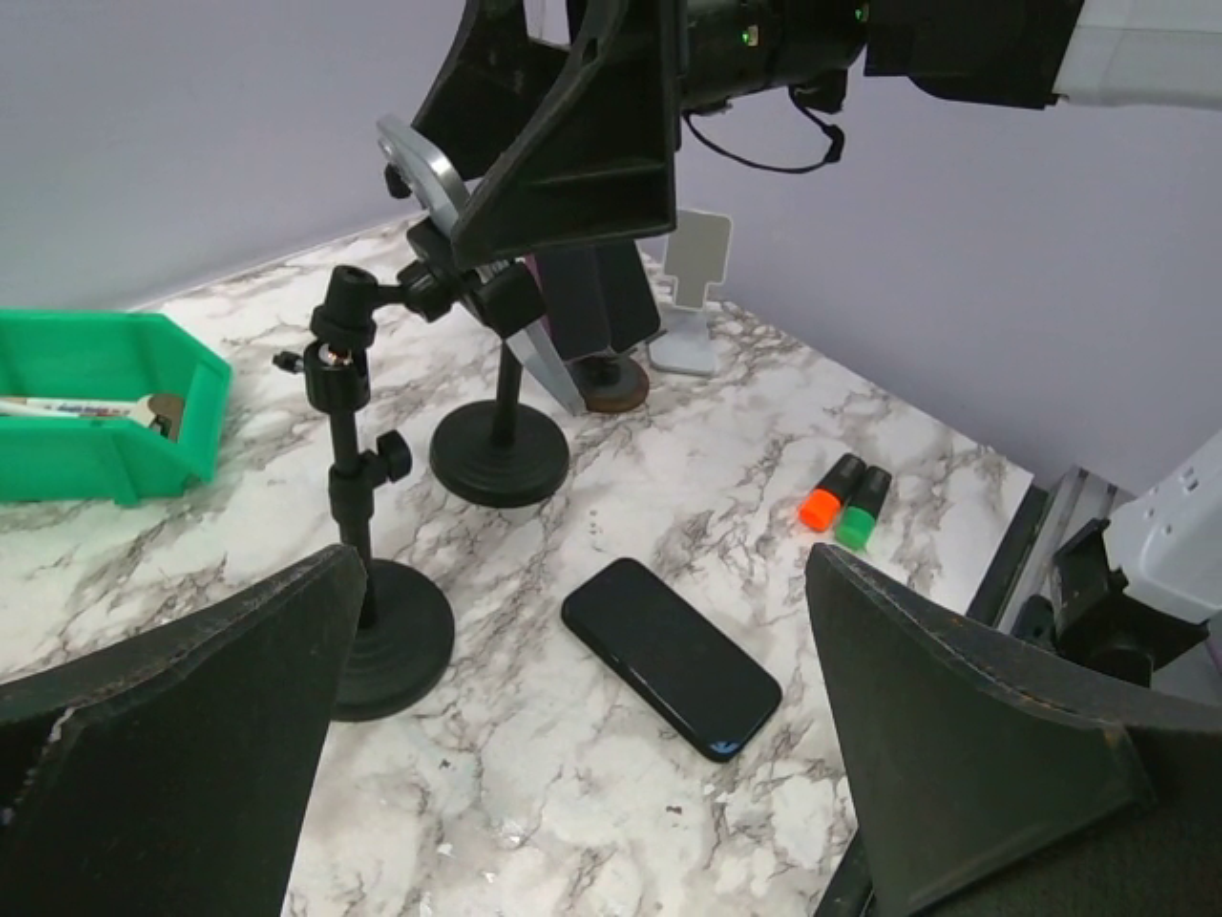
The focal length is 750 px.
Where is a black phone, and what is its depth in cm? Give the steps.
Pixel: (655, 640)
Endpoints: (591, 579), (754, 732)
Size in pixels = √((754 − 591)² + (732 − 579)²) = 224 px
Physical size ≈ 14.8 cm
Distance from the camera = focal length × physical size ÷ size in pixels = 750 × 14.8 ÷ 224 = 49.6 cm
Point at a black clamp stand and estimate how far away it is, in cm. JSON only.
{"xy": [405, 635], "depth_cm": 46.5}
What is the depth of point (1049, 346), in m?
0.71
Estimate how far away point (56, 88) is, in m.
0.54
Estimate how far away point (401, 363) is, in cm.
67.2
